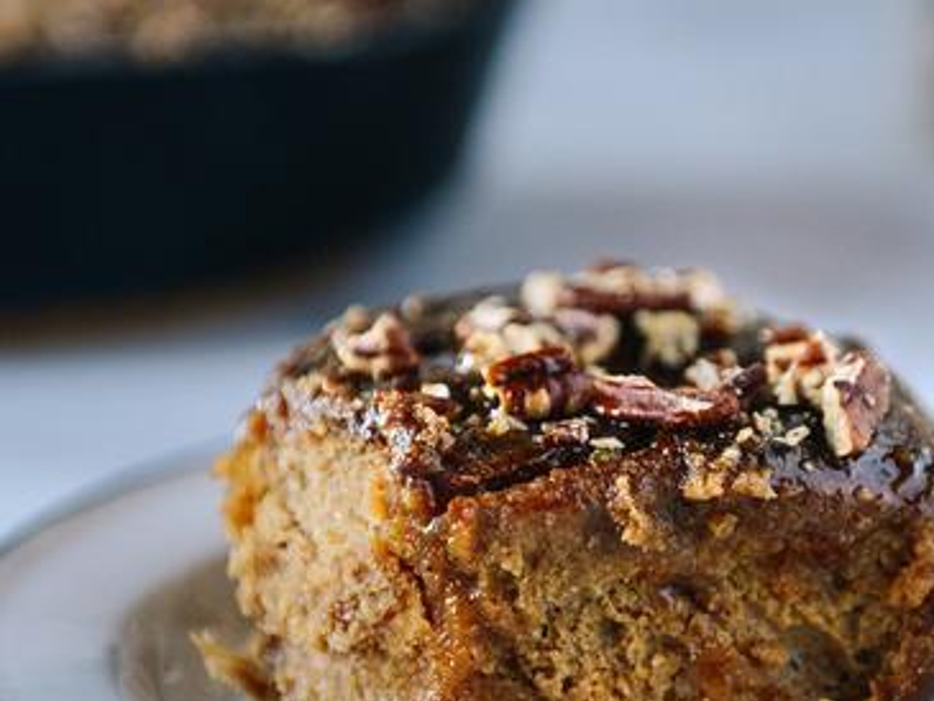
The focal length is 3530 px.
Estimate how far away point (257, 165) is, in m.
0.684
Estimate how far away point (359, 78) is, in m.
0.691
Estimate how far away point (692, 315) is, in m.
0.506
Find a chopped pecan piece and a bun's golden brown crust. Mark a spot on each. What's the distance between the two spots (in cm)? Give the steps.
Chopped pecan piece: at (664, 402), depth ~ 46.8 cm
Bun's golden brown crust: at (602, 541), depth ~ 45.6 cm
Gap in the image plane ~ 1.9 cm
Depth gap = 46.8 - 45.6 = 1.2 cm
Total distance = sqrt(gap in the image plane**2 + depth gap**2) = sqrt(1.9**2 + 1.2**2) = 2.2 cm
